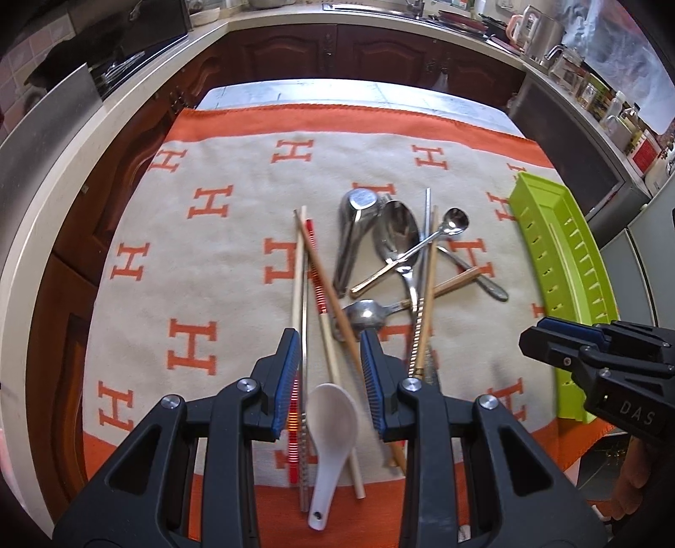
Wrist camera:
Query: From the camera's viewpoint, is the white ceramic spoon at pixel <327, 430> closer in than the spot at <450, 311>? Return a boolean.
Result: True
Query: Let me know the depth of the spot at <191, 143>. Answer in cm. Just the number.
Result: 29.2
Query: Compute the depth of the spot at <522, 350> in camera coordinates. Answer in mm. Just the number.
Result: 126
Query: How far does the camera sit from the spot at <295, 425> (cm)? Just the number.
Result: 15.7
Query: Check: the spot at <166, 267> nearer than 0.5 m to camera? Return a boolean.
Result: True
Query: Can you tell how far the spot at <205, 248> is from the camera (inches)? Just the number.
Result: 8.7
